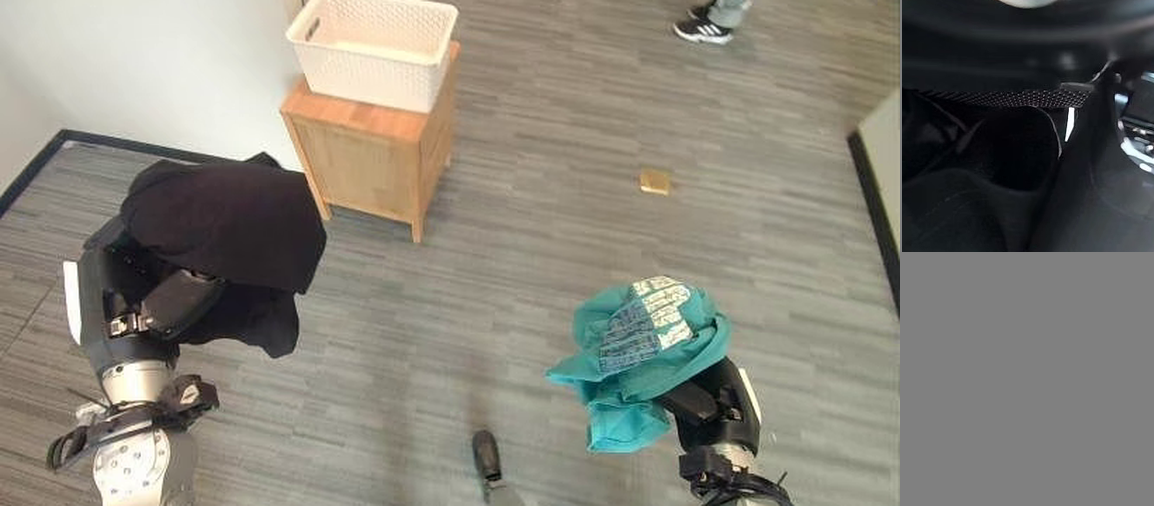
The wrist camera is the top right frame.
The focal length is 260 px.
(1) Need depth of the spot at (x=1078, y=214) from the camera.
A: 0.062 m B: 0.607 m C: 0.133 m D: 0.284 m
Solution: A
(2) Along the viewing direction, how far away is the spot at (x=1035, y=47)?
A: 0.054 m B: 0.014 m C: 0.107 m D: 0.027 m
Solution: A
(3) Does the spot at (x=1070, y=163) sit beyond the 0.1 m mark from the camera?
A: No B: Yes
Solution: A
